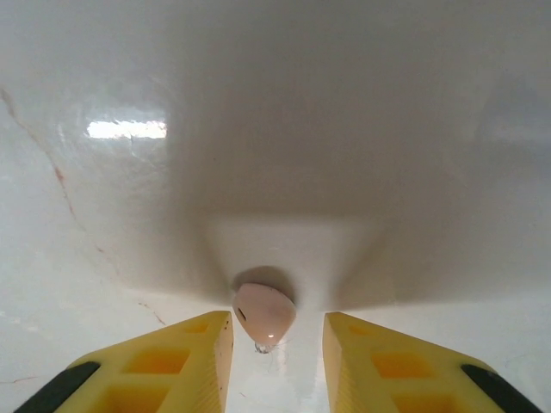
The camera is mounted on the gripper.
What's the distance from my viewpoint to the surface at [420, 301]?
93 mm
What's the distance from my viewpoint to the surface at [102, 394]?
55 mm
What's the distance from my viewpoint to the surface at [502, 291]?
89 mm
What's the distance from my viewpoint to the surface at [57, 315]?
108 mm
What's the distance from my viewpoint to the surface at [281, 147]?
63 mm
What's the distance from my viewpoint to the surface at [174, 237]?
80 mm
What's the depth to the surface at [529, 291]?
88 mm
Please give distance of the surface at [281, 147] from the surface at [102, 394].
52 mm
